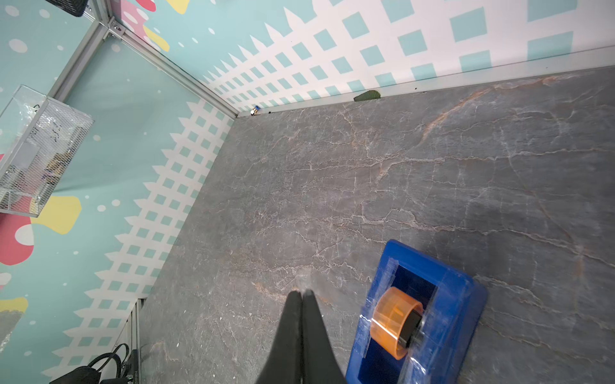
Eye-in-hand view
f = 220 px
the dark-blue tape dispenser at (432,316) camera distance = 0.137 metres
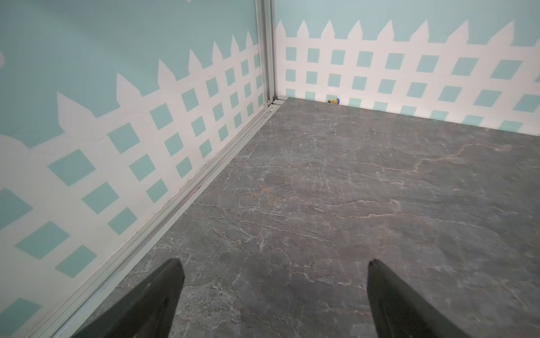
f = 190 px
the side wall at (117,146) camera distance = 0.246 metres
